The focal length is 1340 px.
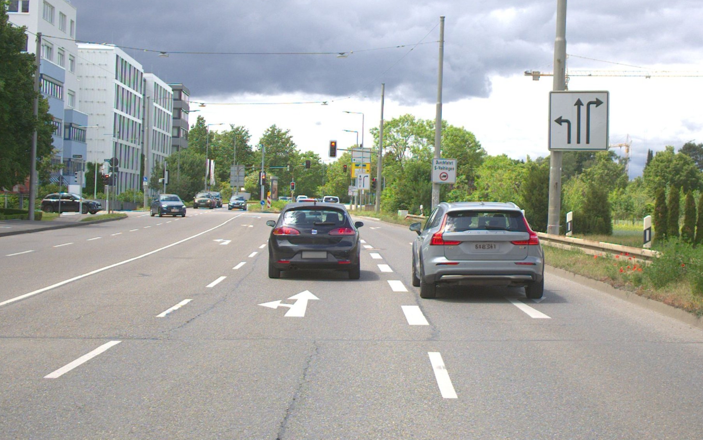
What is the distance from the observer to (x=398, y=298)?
20.7m

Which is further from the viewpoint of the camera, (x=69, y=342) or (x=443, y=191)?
(x=443, y=191)

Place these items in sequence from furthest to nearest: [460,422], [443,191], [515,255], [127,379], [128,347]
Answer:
1. [443,191]
2. [515,255]
3. [128,347]
4. [127,379]
5. [460,422]

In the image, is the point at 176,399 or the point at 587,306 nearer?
the point at 176,399

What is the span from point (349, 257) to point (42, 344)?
1090 cm

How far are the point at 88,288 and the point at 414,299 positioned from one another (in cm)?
555

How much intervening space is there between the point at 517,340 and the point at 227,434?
642cm

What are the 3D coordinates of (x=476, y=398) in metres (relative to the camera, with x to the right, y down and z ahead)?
(0.97, 1.37, 10.36)

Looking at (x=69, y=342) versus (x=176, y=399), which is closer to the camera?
(x=176, y=399)

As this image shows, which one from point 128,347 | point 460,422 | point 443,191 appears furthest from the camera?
point 443,191

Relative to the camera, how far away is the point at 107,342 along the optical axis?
1413 cm

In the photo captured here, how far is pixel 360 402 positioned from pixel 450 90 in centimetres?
5859

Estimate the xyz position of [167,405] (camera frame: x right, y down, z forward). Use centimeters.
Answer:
(-135, 135, 982)

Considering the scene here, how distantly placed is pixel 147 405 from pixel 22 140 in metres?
55.6

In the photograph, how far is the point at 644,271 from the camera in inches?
872

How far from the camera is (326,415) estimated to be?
370 inches

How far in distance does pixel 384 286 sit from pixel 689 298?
23.3ft

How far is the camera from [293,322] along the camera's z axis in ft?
53.9

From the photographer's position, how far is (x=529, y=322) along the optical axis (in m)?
16.7

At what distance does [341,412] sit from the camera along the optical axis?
31.7 ft

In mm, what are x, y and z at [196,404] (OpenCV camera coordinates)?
(-1141, 1352, 9877)

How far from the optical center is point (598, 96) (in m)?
33.6

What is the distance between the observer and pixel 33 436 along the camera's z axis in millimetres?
8517
